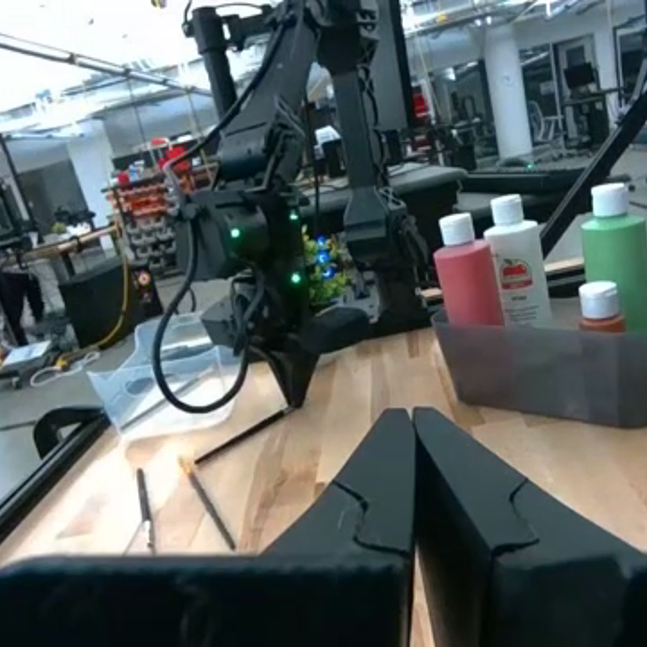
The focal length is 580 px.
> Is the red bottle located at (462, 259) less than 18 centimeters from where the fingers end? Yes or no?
no
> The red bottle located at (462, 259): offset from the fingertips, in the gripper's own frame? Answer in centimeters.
7.9 centimeters right, 5.9 centimeters down, 39.3 centimeters forward
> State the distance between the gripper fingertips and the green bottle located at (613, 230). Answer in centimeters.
41.0 centimeters
